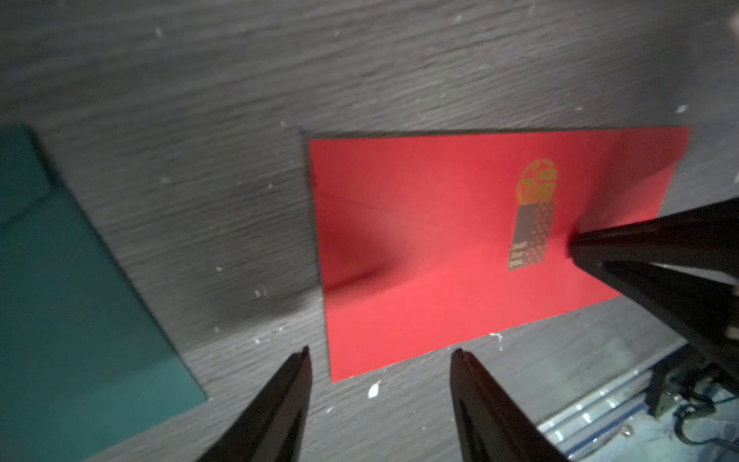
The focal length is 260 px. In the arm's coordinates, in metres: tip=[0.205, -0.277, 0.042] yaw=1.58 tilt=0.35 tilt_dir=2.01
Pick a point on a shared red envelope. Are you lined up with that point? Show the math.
Shared red envelope: at (420, 240)
Spot straight below the gripper: (354, 318)
Gap right in the image: about 0.032 m
Gap up in the image: about 0.033 m
Image right, in the arm's axes = (cos(yaw), sin(yaw)) = (cos(1.58), sin(1.58)) = (-0.009, 1.000)
Image up, in the arm's axes = (-sin(yaw), cos(yaw)) = (-1.000, -0.009)
Move = gap right * image right + gap up * image up = 0.032 * (-0.009, 1.000) + 0.033 * (-1.000, -0.009) = (-0.033, 0.032) m
Target = tip + move = (0.205, -0.277) + (-0.033, 0.032) = (0.172, -0.245) m
Distance to move = sqrt((-0.033)^2 + 0.032^2) = 0.046 m
Lined up (within 0.02 m)? 0.046 >= 0.02, so no
